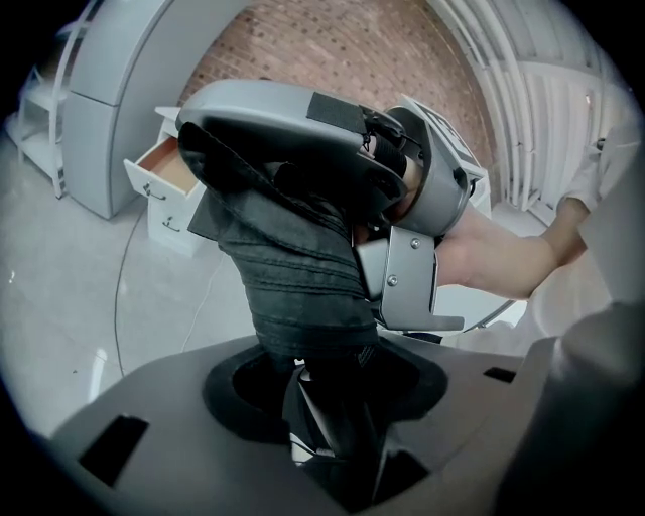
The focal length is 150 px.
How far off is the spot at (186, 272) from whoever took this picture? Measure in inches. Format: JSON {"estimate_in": 28.4}
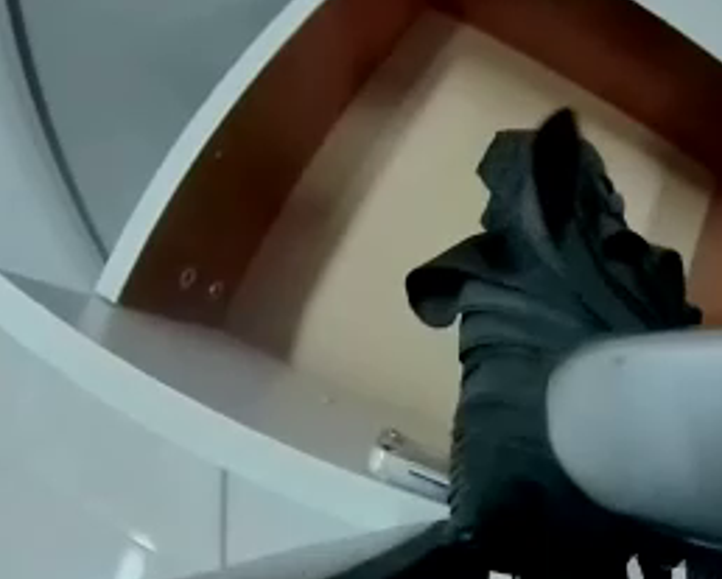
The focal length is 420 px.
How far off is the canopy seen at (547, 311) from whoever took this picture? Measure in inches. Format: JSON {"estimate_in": 4.1}
